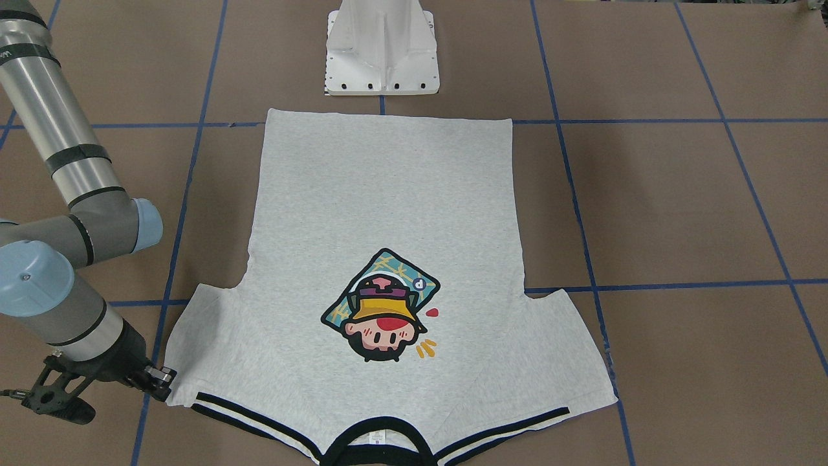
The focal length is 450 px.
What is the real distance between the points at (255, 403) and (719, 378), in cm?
81.2
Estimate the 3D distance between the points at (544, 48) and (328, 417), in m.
0.982
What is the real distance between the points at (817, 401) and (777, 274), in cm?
23.9
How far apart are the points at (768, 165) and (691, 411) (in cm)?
61.0
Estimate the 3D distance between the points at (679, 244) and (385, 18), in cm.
75.9
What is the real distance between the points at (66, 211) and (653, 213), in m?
1.185
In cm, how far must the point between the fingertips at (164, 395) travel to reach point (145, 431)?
7.5
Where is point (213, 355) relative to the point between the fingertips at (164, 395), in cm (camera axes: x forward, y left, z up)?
5.7, -5.1, 5.0
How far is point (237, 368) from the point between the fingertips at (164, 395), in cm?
11.3
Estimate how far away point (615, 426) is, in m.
0.752
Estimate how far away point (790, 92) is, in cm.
110.3
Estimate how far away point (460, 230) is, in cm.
89.5
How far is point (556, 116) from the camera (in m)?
1.028
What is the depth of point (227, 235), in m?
0.874
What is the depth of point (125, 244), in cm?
63.2
